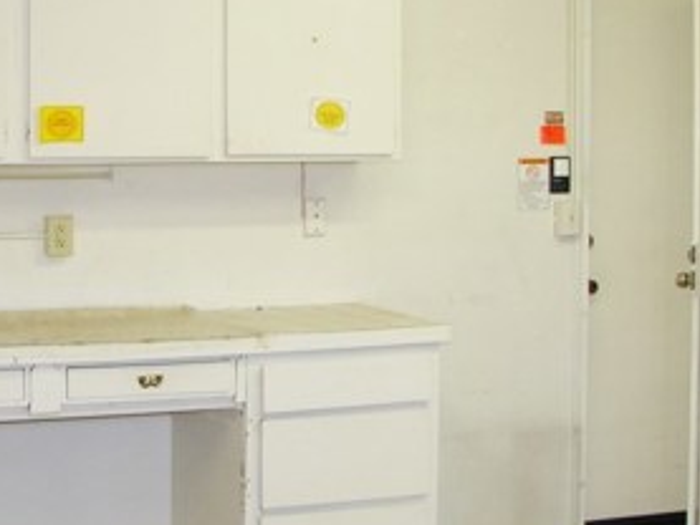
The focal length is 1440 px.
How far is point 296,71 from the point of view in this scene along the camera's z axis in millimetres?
4138

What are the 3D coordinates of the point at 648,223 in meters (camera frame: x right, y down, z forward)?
(1.03, -0.14, 5.16)

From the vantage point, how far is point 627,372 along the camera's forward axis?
516 centimetres

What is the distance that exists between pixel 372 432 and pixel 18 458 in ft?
3.44

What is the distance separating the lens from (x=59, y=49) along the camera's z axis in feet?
12.6

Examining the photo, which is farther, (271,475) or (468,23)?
(468,23)

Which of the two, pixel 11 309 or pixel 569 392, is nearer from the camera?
pixel 11 309

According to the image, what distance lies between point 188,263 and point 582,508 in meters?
1.63

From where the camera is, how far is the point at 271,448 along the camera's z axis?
391cm

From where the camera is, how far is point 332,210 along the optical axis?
15.0ft

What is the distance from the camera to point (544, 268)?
16.2 feet

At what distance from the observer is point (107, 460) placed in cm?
431

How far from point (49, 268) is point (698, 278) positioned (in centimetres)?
204

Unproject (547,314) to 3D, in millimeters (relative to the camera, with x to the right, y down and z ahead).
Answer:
(656, 171, 4951)

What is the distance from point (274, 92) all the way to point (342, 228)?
646 millimetres

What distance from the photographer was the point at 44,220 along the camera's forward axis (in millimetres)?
4160

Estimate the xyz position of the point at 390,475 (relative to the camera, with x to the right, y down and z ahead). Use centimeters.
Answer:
(11, 59, 407)

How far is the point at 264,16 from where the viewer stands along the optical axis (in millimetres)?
4077

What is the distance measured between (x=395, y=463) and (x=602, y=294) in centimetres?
133

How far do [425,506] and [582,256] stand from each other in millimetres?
1228

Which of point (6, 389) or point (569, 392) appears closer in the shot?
point (6, 389)
